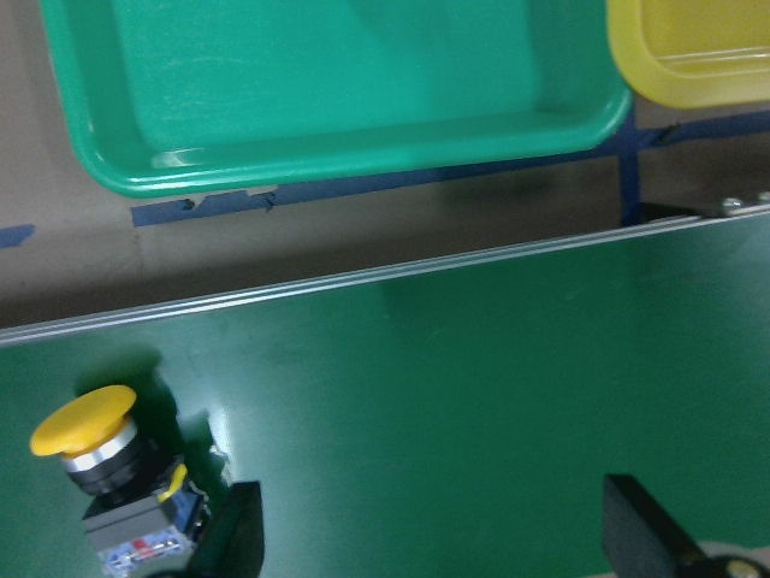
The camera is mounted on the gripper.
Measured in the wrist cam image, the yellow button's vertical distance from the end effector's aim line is 0.4cm up.
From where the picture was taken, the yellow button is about 20.8cm away.
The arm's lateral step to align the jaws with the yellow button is 12.2cm to the left.
